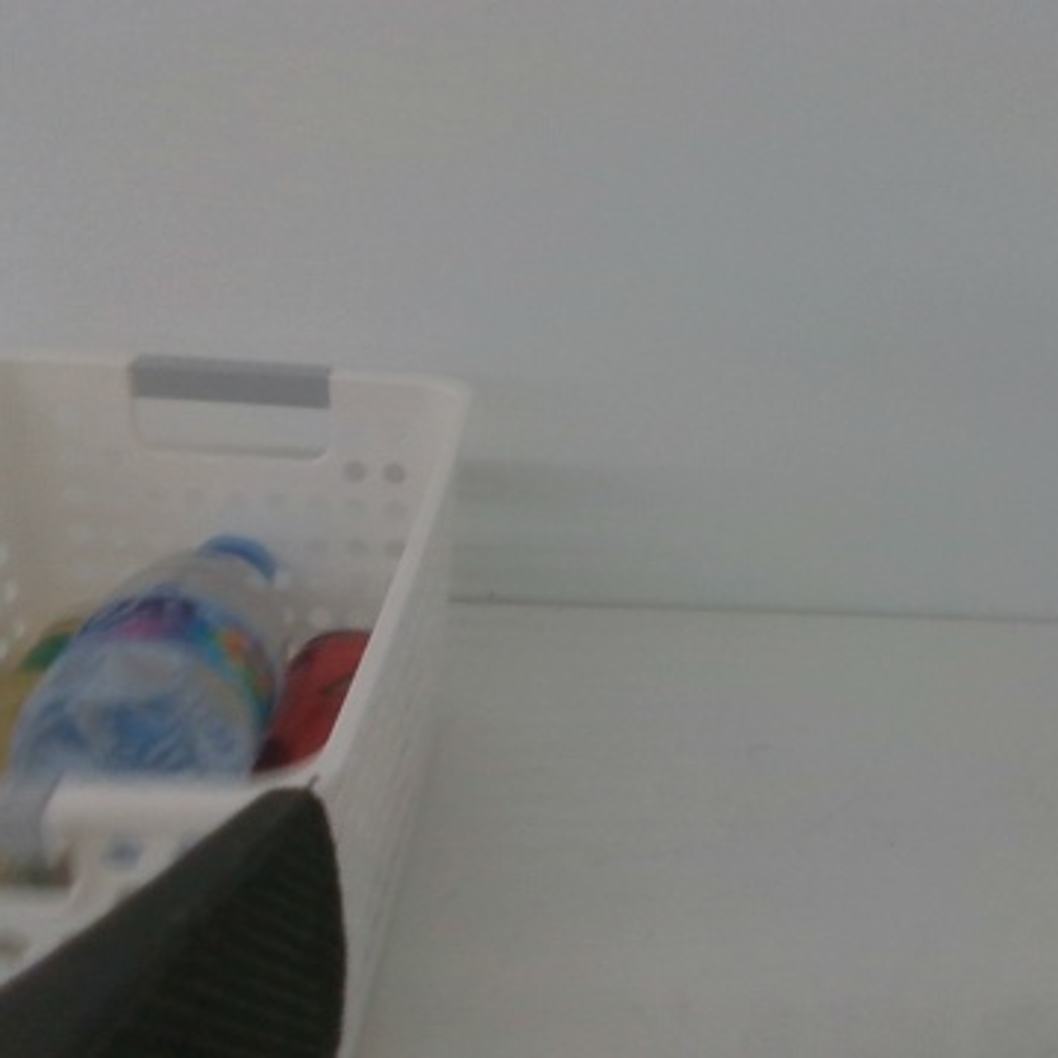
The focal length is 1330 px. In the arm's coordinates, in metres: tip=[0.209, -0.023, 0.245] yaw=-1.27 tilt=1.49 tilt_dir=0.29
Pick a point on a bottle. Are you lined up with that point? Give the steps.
Bottle: pixel (151, 703)
Where the gripper would land, going straight down: below the picture
Error right in the picture ≈ -0.151 m
Error up in the picture ≈ 0.238 m
Picture right, in the arm's axes = (cos(yaw), sin(yaw)) = (cos(-1.27), sin(-1.27)) = (0.296, -0.955)
Picture up, in the arm's axes = (-sin(yaw), cos(yaw)) = (0.955, 0.296)
Move = error right × picture right + error up × picture up = -0.151 × (0.296, -0.955) + 0.238 × (0.955, 0.296) = (0.183, 0.215) m
Target = tip + move = (0.209, -0.023) + (0.183, 0.215) = (0.392, 0.192) m
Length of the move = √(0.183² + 0.215²) = 0.282 m
Lined up (within 0.02 m)? 0.282 ≥ 0.02, so no
